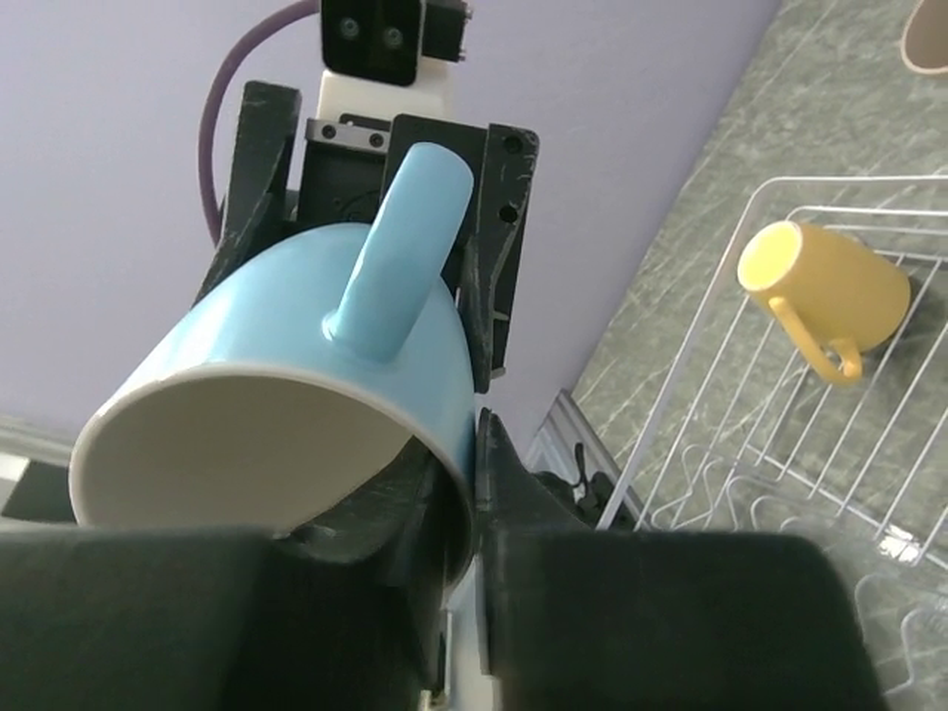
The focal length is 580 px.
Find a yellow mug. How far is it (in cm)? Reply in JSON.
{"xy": [837, 296], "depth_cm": 41.3}
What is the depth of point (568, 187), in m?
0.783
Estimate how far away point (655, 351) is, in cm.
72.9
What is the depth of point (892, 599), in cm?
39.1
